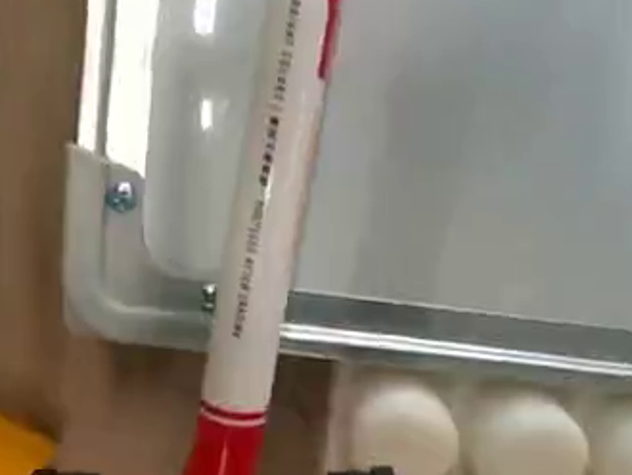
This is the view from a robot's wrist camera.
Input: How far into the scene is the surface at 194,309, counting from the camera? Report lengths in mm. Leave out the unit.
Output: 171
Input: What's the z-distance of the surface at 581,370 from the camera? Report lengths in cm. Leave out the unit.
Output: 17.9
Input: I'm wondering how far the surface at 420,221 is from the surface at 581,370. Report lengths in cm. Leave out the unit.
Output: 5.3
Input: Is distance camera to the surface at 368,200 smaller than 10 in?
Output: yes
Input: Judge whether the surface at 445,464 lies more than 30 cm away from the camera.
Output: no
